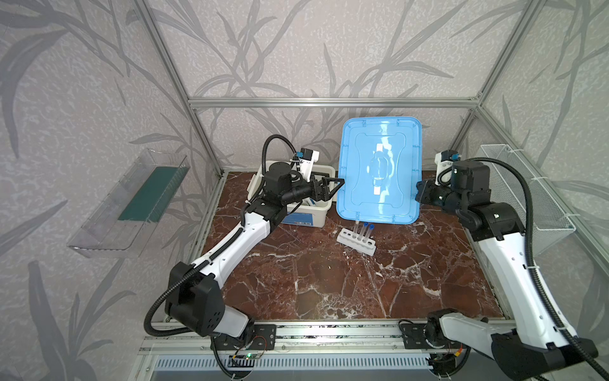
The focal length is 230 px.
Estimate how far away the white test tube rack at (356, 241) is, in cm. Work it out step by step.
True span ~ 16.5 cm
Opposite edges: (337, 233), (376, 249)
Span in the image = sqrt((376 - 337)**2 + (249 - 233)**2) = 42 px
Distance from the camera = focal length * true span / span in the image = 230 * 16.5 / 42 = 90.4 cm
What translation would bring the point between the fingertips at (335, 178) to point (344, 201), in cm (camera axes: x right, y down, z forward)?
2.9, 7.1, 1.8
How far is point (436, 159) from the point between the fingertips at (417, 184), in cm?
10.7
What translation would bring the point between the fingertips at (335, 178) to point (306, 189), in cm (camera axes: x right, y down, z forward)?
-8.7, 3.4, -6.6
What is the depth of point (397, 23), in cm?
78.3
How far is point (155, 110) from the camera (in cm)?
81.5
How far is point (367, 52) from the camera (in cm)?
84.9
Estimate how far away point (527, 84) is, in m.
0.778
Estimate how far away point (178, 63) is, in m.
0.864
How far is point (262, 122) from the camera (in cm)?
106.8
